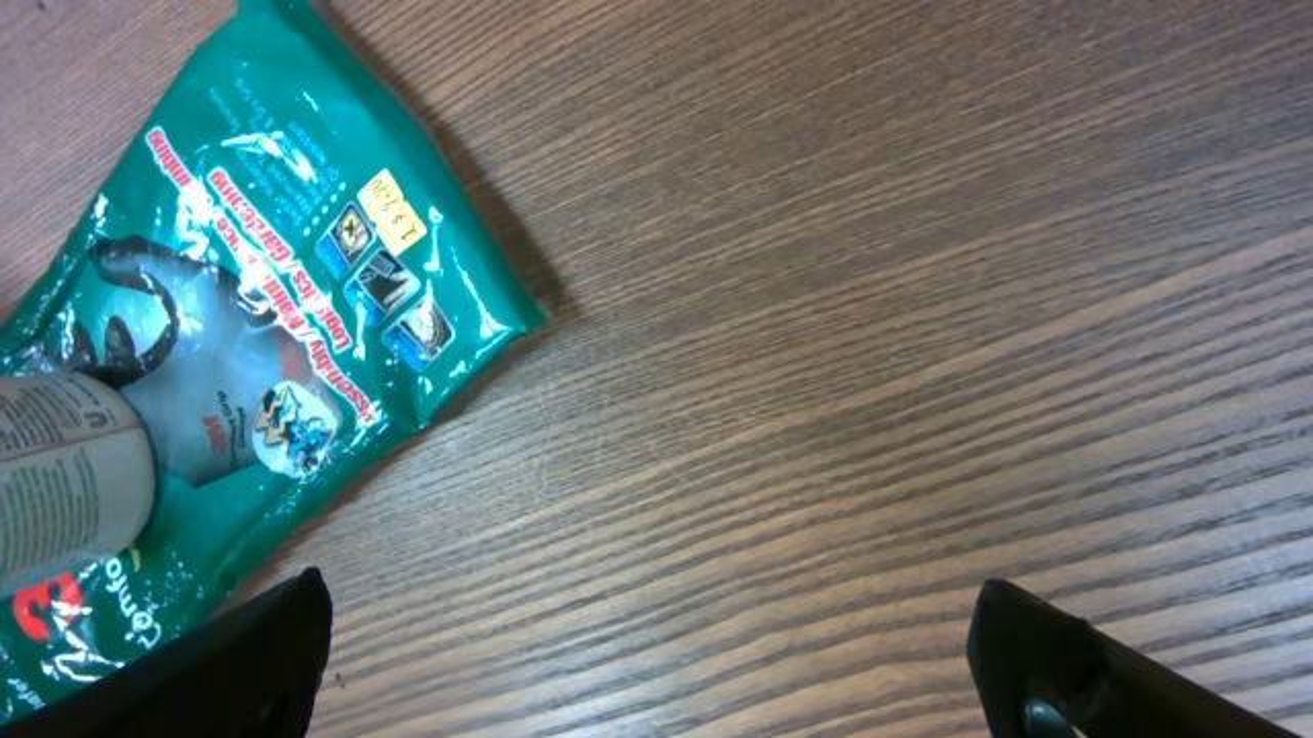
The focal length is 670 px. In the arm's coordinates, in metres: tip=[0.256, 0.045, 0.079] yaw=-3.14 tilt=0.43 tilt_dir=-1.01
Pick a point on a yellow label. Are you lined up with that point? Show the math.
Yellow label: at (390, 212)
Where the gripper would land: (728, 474)
Error right in the picture ≈ -0.091 m
Error up in the picture ≈ 0.071 m
Picture right, in the arm's axes = (cos(yaw), sin(yaw)) = (cos(-3.14), sin(-3.14)) = (-1.000, -0.002)
Picture up, in the arm's axes = (-sin(yaw), cos(yaw)) = (0.002, -1.000)
Move = error right × picture right + error up × picture up = -0.091 × (-1.000, -0.002) + 0.071 × (0.002, -1.000) = (0.091, -0.071) m
Target = tip + move = (0.256, 0.045) + (0.091, -0.071) = (0.347, -0.026) m
Length of the move = √(0.091² + (-0.071)²) = 0.115 m
Lined up (within 0.02 m)? 0.115 ≥ 0.02, so no
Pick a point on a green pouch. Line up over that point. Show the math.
Green pouch: at (280, 290)
Where the gripper would land: (728, 474)
Error right in the picture ≈ -0.131 m
Error up in the picture ≈ 0.050 m
Picture right, in the arm's axes = (cos(yaw), sin(yaw)) = (cos(-3.14), sin(-3.14)) = (-1.000, -0.002)
Picture up, in the arm's axes = (-sin(yaw), cos(yaw)) = (0.002, -1.000)
Move = error right × picture right + error up × picture up = -0.131 × (-1.000, -0.002) + 0.050 × (0.002, -1.000) = (0.131, -0.050) m
Target = tip + move = (0.256, 0.045) + (0.131, -0.050) = (0.387, -0.005) m
Length of the move = √(0.131² + (-0.050)²) = 0.140 m
Lined up before the move (within 0.02 m)? 0.140 ≥ 0.02, so no
